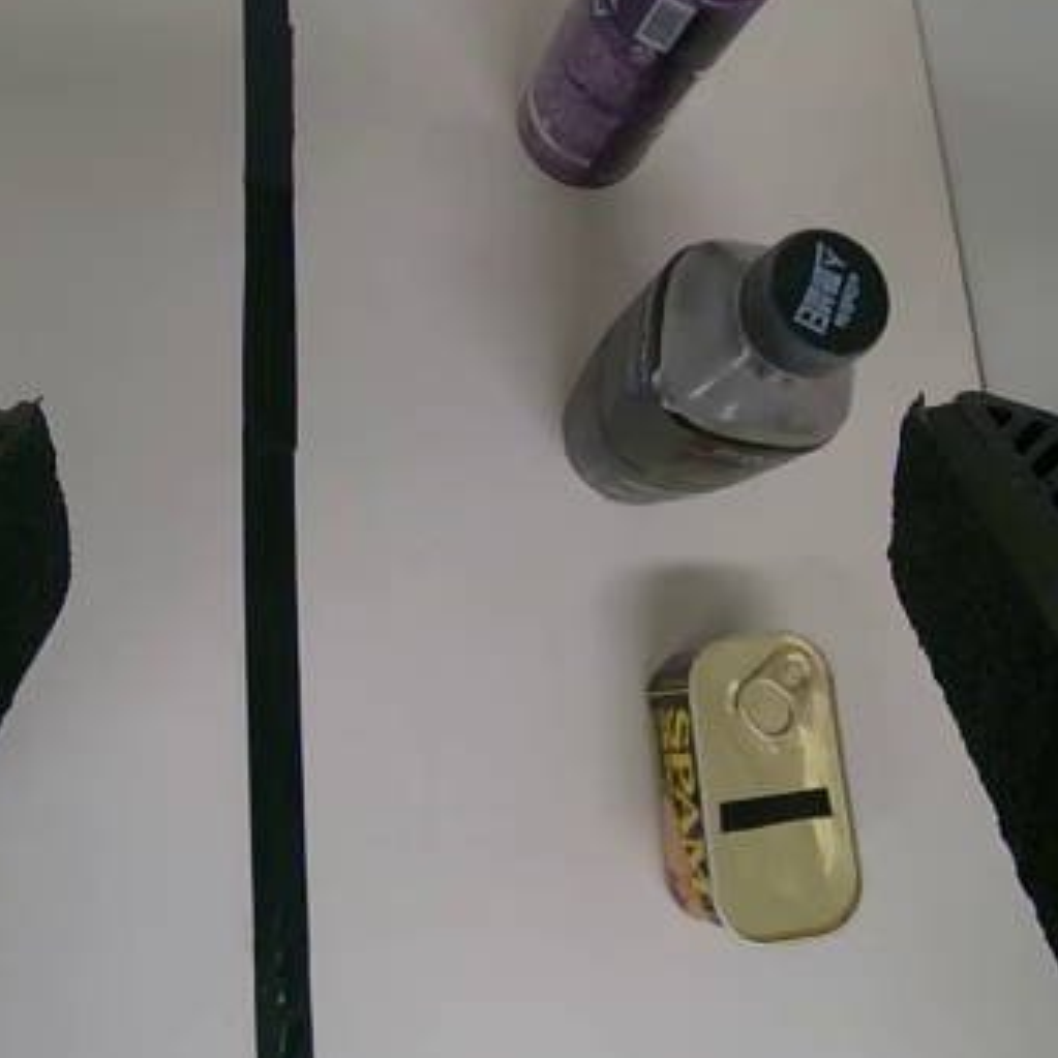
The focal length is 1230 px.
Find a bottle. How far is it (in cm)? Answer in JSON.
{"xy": [721, 380], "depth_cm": 36.3}
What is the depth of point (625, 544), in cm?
47.7
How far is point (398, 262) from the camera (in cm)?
48.4
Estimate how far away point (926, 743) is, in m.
0.488
